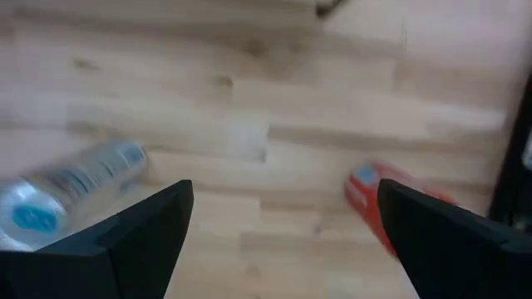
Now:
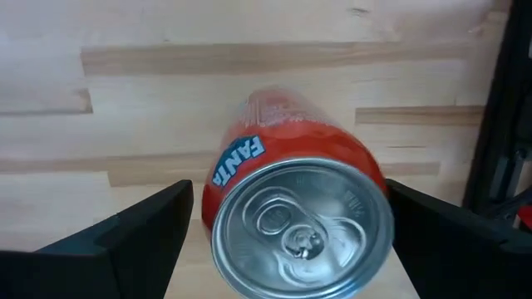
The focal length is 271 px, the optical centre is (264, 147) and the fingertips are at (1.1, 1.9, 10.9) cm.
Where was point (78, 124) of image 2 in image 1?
[254, 168]
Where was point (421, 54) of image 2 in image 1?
[461, 151]
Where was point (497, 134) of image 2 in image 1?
[503, 203]
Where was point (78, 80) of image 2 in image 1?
[262, 141]
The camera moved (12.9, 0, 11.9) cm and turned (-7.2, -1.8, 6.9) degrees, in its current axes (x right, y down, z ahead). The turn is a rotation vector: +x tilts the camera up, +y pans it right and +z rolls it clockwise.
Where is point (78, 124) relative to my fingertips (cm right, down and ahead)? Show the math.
Same point in image 1: (254, 168)
Lens distortion: small
With the camera's turn undone = (254, 168) rotated by (7.2, 1.8, -6.9) degrees = (263, 135)
Disparity in x = 263 − 78 = 185 px
Pixels from centre = 263 − 264 = -1 px
Depth = (focal length × move right − pixels from centre × move ahead) / disparity = (271 × 12.9 − (-1) × 11.9) / 185 = (3495.9 − (-11.9)) / 185 = 3507.8 / 185 = 19.0 cm
Right of the camera ≈ -13.2 cm
Down from the camera ≈ -1.6 cm
Offset = (right, down, depth) − fingertips = (-13.2, -1.6, 19.0) − (1.1, 1.9, 10.9) = (-14.3, -3.5, 8.1) cm
Would the fingertips close on that exact spot? no
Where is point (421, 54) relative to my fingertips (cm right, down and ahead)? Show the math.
Same point in image 1: (461, 151)
Lens distortion: small
With the camera's turn undone = (461, 151) rotated by (7.2, 1.8, -6.9) degrees = (474, 91)
Disparity in x = 474 − 421 = 53 px
Pixels from centre = 474 − 264 = 210 px
Depth = (focal length × move right − pixels from centre × move ahead) / disparity = (271 × 12.9 − 210 × 11.9) / 53 = (3495.9 − 2499) / 53 = 996.9 / 53 = 18.8 cm
Right of the camera ≈ 11.0 cm
Down from the camera ≈ -6.6 cm
Offset = (right, down, depth) − fingertips = (11.0, -6.6, 18.8) − (1.1, 1.9, 10.9) = (9.9, -8.5, 7.9) cm
Would the fingertips close on that exact spot? no
